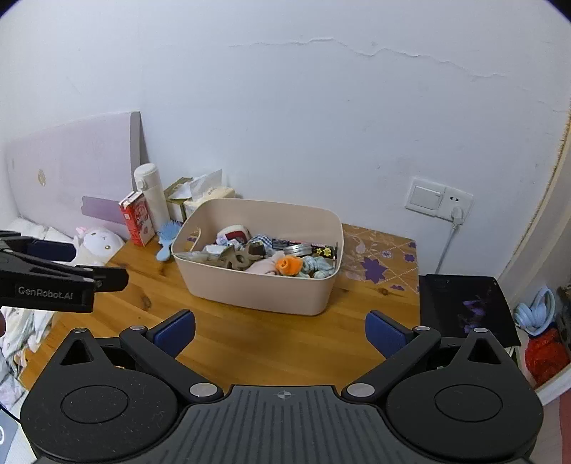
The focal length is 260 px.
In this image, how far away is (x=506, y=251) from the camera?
56.7cm

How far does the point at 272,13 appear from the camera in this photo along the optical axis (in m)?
0.433

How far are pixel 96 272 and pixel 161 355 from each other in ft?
0.296

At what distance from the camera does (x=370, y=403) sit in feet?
0.161

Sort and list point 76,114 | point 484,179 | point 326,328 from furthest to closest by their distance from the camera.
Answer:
point 76,114
point 484,179
point 326,328

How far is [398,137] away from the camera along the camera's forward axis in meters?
0.526

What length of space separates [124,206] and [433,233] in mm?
762

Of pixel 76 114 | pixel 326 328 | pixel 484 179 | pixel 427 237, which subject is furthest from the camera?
pixel 76 114

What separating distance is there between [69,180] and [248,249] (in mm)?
904

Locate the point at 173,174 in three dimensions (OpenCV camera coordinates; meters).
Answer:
(-0.350, -0.206, 0.768)

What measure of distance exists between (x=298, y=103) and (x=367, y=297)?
0.447 m

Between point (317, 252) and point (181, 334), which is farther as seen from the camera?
point (317, 252)

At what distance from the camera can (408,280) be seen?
0.534m

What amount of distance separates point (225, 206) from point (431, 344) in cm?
53.2

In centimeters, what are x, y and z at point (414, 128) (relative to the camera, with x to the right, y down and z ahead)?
(28.7, -24.6, 50.2)

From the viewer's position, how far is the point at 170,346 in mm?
92

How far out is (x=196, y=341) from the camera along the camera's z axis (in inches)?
16.14

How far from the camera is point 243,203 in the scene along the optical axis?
1.827 feet

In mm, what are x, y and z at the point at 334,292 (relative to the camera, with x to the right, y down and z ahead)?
(96, 103, 507)

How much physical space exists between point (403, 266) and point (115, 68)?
1023mm

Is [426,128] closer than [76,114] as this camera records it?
Yes

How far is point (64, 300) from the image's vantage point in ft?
0.349

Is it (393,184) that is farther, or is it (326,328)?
(393,184)
